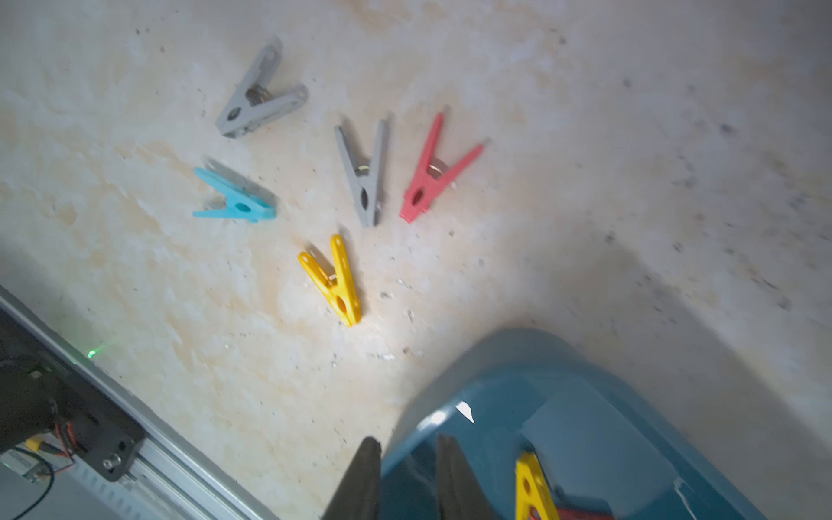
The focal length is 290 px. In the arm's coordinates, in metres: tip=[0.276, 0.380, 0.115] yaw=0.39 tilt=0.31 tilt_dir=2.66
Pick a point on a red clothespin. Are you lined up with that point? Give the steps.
Red clothespin: pixel (426, 188)
Where the gripper would land: (442, 319)
Error right in the picture ≈ -0.011 m
Error up in the picture ≈ 0.077 m
Picture right, in the arm's axes = (cos(yaw), sin(yaw)) = (cos(0.39), sin(0.39)) = (0.925, 0.380)
Picture up, in the arm's axes = (-sin(yaw), cos(yaw)) = (-0.380, 0.925)
Move = error right × picture right + error up × picture up = -0.011 × (0.925, 0.380) + 0.077 × (-0.380, 0.925) = (-0.039, 0.067) m
Target = tip + move = (0.276, 0.380) + (-0.039, 0.067) = (0.237, 0.447) m
Distance to move = √((-0.039)² + 0.067²) = 0.078 m
Lined up (within 0.02 m)? 0.078 ≥ 0.02, so no
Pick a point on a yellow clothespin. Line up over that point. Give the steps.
Yellow clothespin: pixel (336, 286)
Where the gripper would land: (442, 319)
Error right in the picture ≈ -0.069 m
Error up in the picture ≈ 0.020 m
Picture right, in the arm's axes = (cos(yaw), sin(yaw)) = (cos(0.39), sin(0.39)) = (0.925, 0.380)
Picture up, in the arm's axes = (-sin(yaw), cos(yaw)) = (-0.380, 0.925)
Move = error right × picture right + error up × picture up = -0.069 × (0.925, 0.380) + 0.020 × (-0.380, 0.925) = (-0.071, -0.008) m
Target = tip + move = (0.276, 0.380) + (-0.071, -0.008) = (0.205, 0.372) m
Distance to move = √((-0.071)² + (-0.008)²) = 0.071 m
Lined up to begin with (within 0.02 m)? 0.071 ≥ 0.02, so no
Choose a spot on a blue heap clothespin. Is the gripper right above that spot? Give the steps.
Blue heap clothespin: pixel (244, 206)
Where the gripper would land: (442, 319)
Error right in the picture ≈ -0.134 m
Error up in the picture ≈ 0.066 m
Picture right, in the arm's axes = (cos(yaw), sin(yaw)) = (cos(0.39), sin(0.39)) = (0.925, 0.380)
Picture up, in the arm's axes = (-sin(yaw), cos(yaw)) = (-0.380, 0.925)
Move = error right × picture right + error up × picture up = -0.134 × (0.925, 0.380) + 0.066 × (-0.380, 0.925) = (-0.149, 0.010) m
Target = tip + move = (0.276, 0.380) + (-0.149, 0.010) = (0.127, 0.390) m
Distance to move = √((-0.149)² + 0.010²) = 0.149 m
Lined up (within 0.02 m)? 0.149 ≥ 0.02, so no
